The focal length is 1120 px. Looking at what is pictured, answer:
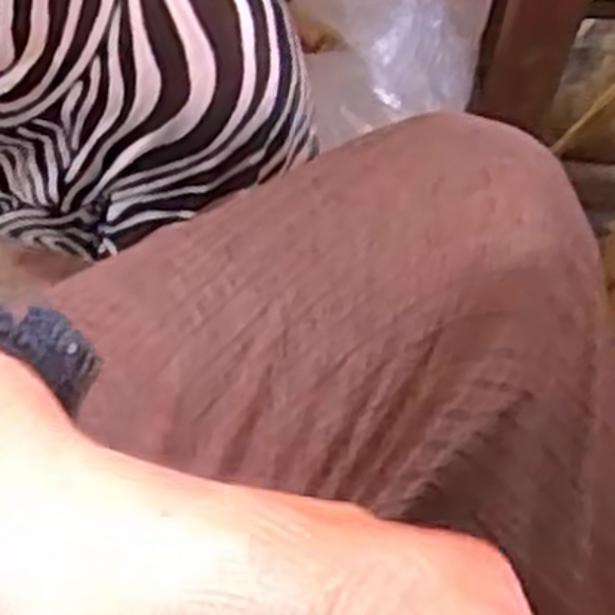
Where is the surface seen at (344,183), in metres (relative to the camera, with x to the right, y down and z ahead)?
(0.014, -0.047, 0.415)

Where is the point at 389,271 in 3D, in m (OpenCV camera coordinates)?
(0.029, -0.013, 0.398)

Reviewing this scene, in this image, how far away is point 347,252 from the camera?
0.40m

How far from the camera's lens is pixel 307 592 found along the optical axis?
15.6 cm

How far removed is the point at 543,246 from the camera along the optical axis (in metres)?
0.41

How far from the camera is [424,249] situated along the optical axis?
1.312 feet

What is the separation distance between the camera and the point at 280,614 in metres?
0.15

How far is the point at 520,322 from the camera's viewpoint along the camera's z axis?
1.369 feet

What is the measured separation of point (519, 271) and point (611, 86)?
23.80 inches

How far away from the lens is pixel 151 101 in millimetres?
467

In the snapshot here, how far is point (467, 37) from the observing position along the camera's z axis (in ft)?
2.23

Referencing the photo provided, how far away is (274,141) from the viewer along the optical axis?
1.600 feet

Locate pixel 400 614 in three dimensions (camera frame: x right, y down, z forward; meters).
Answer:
(0.012, 0.040, 0.156)
